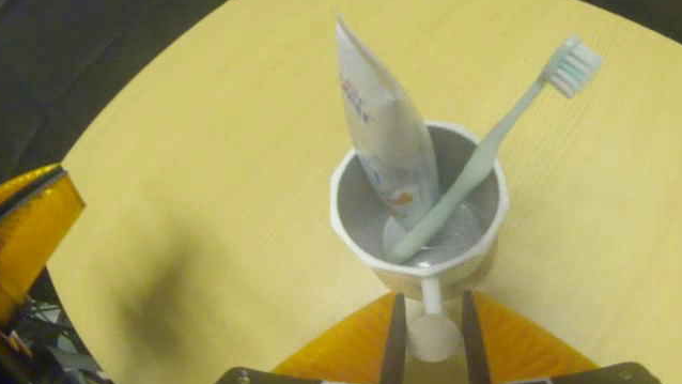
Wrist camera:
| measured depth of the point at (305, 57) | 12.3 inches |
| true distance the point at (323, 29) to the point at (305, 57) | 2.0 inches |
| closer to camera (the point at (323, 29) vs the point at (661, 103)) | The point at (661, 103) |
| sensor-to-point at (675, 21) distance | 9.0 inches |
